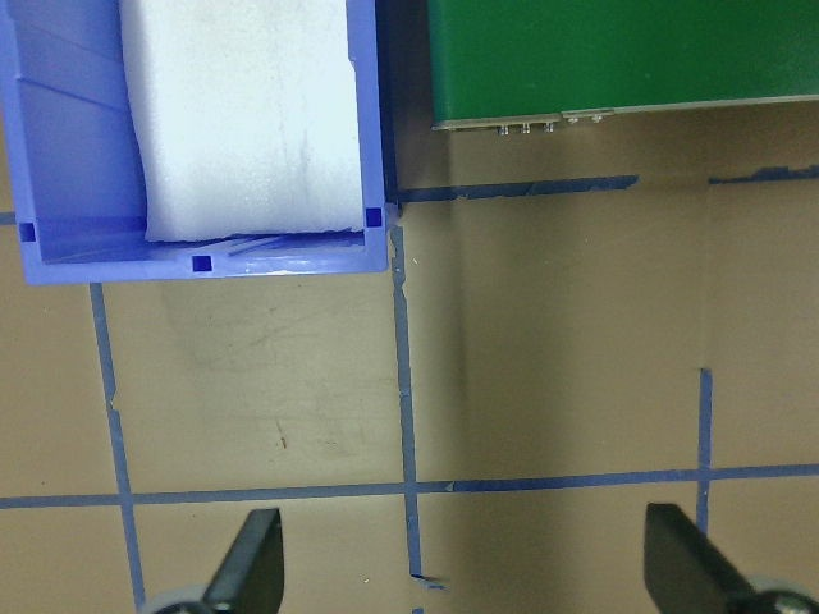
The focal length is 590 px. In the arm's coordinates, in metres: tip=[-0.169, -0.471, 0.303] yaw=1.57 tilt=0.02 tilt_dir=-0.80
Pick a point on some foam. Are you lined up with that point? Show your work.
Foam: at (243, 83)
Where the gripper would land: (437, 331)
Error right in the image ~ -0.131 m
Error up in the image ~ 0.183 m
Image right, in the arm's axes = (cos(yaw), sin(yaw)) = (cos(1.57), sin(1.57)) = (0.001, 1.000)
Image up, in the arm's axes = (-sin(yaw), cos(yaw)) = (-1.000, 0.001)
Move = error right * image right + error up * image up = -0.131 * (0.001, 1.000) + 0.183 * (-1.000, 0.001) = (-0.183, -0.131) m
Target = tip + move = (-0.169, -0.471) + (-0.183, -0.131) = (-0.352, -0.602) m
Length of the move = sqrt((-0.183)**2 + (-0.131)**2) = 0.225 m
Lined up (within 0.02 m)? 0.225 >= 0.02, so no
